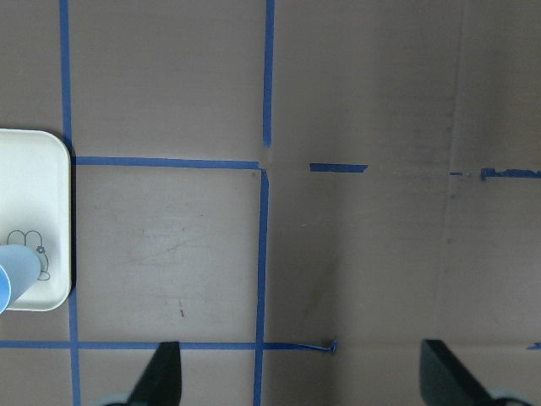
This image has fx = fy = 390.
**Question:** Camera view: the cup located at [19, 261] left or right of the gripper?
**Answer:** left

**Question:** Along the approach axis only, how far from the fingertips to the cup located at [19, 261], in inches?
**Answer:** 11.0

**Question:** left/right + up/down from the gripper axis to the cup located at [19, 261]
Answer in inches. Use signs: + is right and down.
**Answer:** [-11.7, 1.4]

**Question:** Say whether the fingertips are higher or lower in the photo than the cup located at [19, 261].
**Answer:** lower

